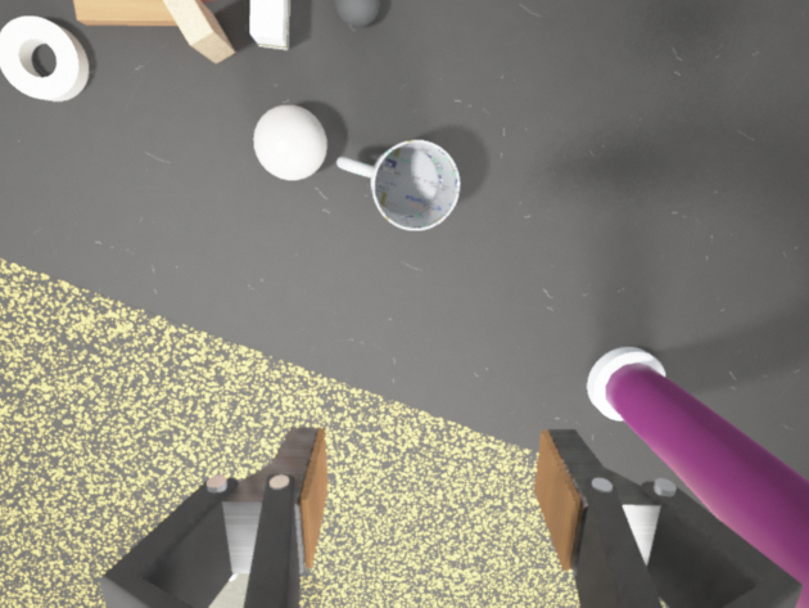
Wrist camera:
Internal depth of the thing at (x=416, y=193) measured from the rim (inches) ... 3
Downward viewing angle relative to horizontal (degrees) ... 72
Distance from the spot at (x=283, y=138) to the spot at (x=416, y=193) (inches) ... 6
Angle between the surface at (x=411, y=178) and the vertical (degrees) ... 90
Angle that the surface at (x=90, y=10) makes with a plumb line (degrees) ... 90
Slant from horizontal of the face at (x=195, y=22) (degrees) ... 0
